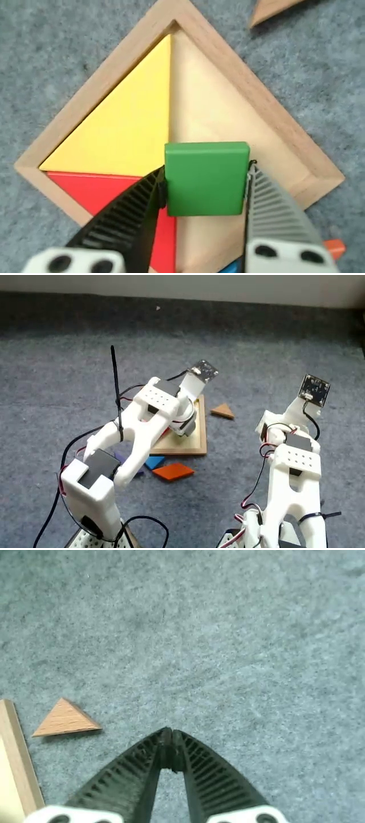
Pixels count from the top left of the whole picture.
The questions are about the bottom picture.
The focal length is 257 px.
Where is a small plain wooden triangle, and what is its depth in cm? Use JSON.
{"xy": [63, 719], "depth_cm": 17.5}
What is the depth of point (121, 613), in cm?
19.4
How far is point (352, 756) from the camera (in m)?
0.158
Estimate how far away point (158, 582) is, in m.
0.195
